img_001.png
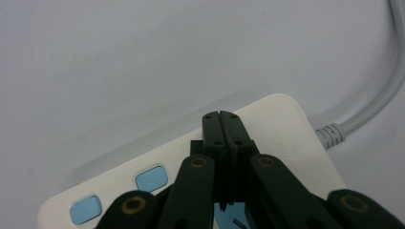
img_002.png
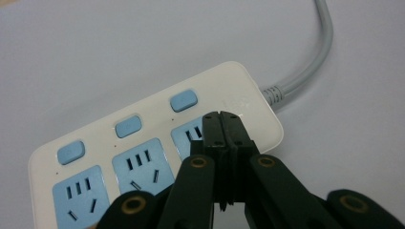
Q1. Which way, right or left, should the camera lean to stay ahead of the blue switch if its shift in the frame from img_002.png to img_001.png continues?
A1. right

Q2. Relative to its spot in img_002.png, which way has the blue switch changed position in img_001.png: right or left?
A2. right

